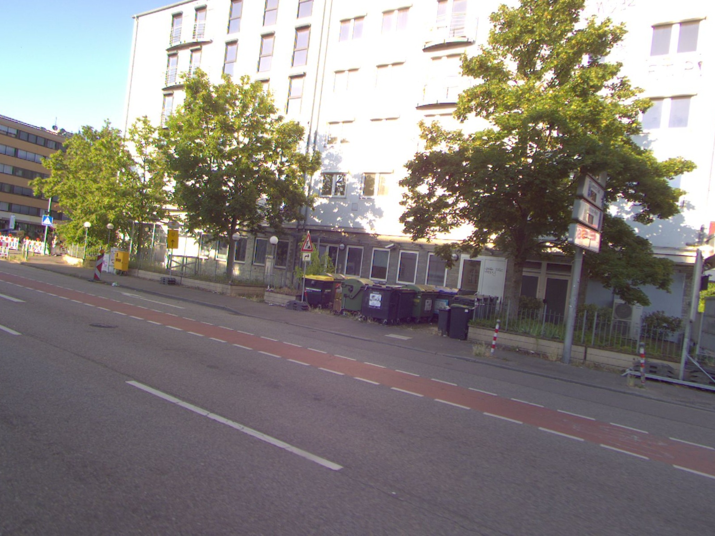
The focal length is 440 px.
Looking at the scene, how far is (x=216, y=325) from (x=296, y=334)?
208 cm

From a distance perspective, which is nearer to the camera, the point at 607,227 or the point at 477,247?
the point at 607,227

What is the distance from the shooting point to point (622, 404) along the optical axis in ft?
27.2

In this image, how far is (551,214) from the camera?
12.0 m

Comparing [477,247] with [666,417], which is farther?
[477,247]

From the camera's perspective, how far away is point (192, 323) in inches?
424

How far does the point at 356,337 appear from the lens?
1275 centimetres

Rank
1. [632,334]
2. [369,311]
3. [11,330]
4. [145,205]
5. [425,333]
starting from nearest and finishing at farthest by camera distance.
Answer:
[11,330] → [425,333] → [369,311] → [632,334] → [145,205]

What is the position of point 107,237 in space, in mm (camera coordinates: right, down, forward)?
(-16640, -1937, 28810)

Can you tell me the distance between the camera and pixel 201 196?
1928 cm

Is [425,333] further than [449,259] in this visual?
No

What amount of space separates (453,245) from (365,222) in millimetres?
7174

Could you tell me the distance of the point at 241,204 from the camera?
18.5 m

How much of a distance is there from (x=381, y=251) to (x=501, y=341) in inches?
411

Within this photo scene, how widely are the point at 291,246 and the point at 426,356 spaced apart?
1587 cm

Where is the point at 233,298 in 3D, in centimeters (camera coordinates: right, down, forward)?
(-542, 129, 1911)

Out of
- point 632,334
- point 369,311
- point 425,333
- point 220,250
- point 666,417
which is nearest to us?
point 666,417

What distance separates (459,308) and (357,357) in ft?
19.6

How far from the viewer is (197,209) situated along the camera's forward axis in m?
19.6

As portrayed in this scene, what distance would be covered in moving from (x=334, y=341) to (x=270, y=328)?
2167 mm

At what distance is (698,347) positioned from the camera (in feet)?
44.7

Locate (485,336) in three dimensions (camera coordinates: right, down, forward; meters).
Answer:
(3.95, 2.02, 13.68)

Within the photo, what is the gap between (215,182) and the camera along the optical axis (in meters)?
18.8
